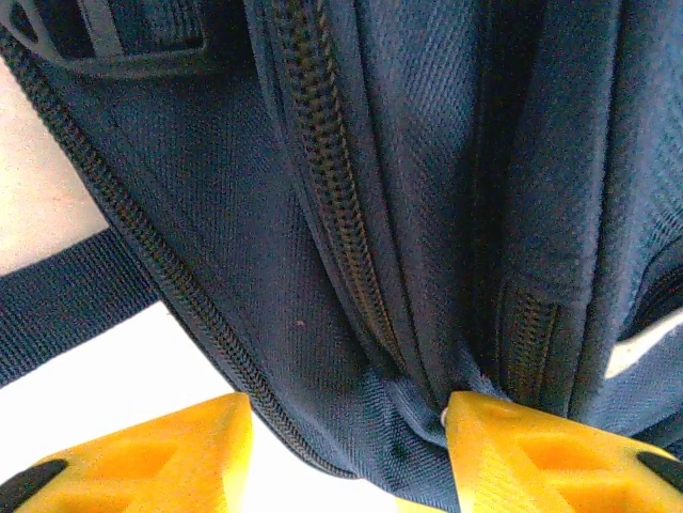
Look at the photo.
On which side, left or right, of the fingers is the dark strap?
left
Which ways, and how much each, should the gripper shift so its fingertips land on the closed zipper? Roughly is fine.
0 inches to the left, 2 inches up, 0 inches forward
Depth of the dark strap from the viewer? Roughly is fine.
4 inches
